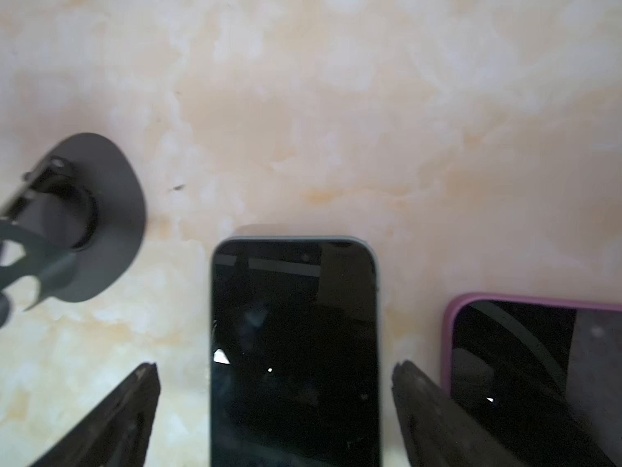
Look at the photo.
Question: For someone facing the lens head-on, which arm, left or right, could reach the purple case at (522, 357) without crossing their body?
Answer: left

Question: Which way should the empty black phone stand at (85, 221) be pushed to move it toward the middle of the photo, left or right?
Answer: right

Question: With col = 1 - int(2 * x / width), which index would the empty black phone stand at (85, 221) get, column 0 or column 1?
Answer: column 1

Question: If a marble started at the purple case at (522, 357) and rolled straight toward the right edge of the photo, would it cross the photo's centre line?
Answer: no

